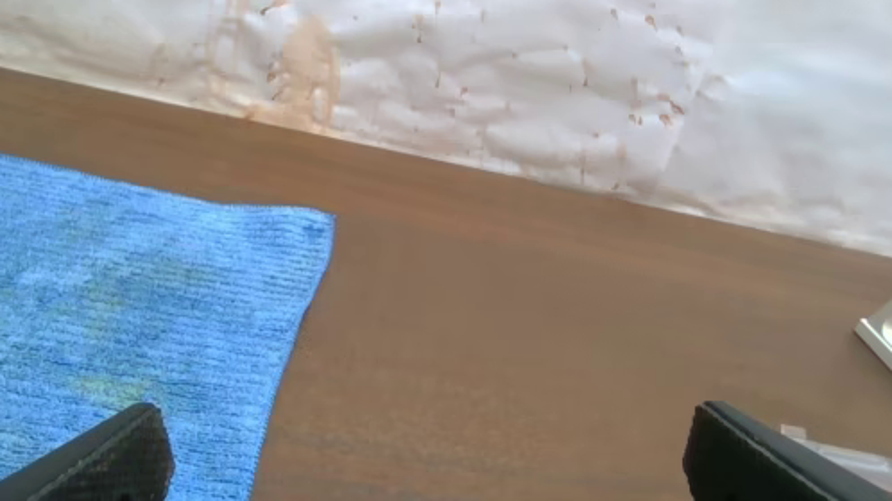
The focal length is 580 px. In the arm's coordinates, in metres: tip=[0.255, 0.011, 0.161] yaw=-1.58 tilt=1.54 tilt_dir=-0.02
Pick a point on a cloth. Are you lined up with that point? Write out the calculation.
Cloth: pixel (51, 330)
Going straight down, the gripper lands: below the image
Offset right in the image ≈ -0.176 m
Offset up in the image ≈ 0.164 m
Image right, in the arm's axes = (cos(yaw), sin(yaw)) = (cos(-1.58), sin(-1.58)) = (-0.009, -1.000)
Image up, in the arm's axes = (-sin(yaw), cos(yaw)) = (1.000, -0.009)
Move = offset right × image right + offset up × image up = -0.176 × (-0.009, -1.000) + 0.164 × (1.000, -0.009) = (0.166, 0.175) m
New position = tip + move = (0.255, 0.011) + (0.166, 0.175) = (0.421, 0.186) m
Distance to move = √(0.166² + 0.175²) = 0.241 m
Lined up (within 0.02 m)? 0.241 ≥ 0.02, so no
